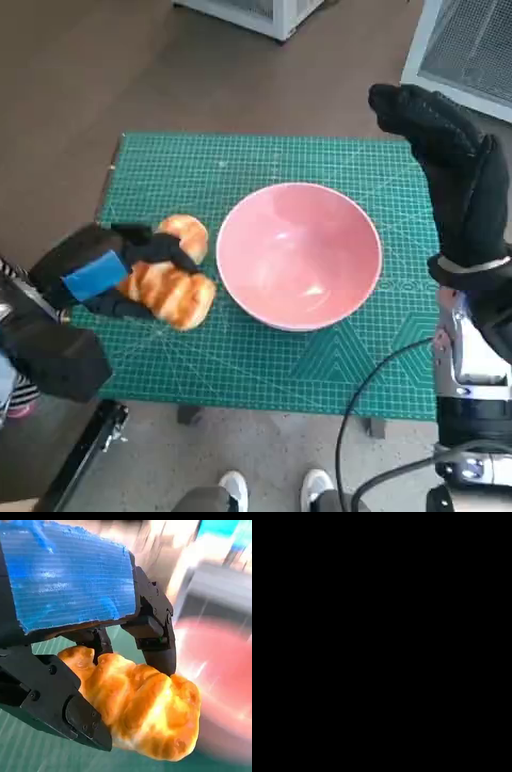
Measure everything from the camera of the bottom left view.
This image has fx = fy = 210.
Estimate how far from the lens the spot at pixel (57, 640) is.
40.6 centimetres.
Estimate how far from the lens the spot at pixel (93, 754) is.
22.5 centimetres.
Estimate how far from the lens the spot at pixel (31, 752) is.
21.5 centimetres.
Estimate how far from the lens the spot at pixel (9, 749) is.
21.4 centimetres.
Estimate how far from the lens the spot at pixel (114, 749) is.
23.4 centimetres.
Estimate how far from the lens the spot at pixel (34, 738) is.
22.8 centimetres.
